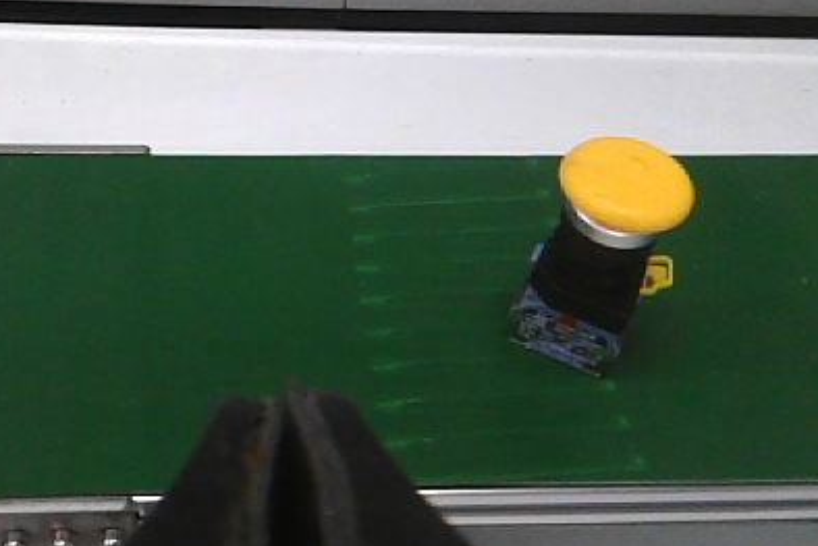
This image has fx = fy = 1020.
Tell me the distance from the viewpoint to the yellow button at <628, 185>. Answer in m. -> I'd estimate 0.307 m.
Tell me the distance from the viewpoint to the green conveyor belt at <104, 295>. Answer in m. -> I'd estimate 0.354 m.
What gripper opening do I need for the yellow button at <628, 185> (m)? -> Looks like 0.039 m.
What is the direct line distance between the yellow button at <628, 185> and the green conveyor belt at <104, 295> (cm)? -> Best guess: 17.6 cm.
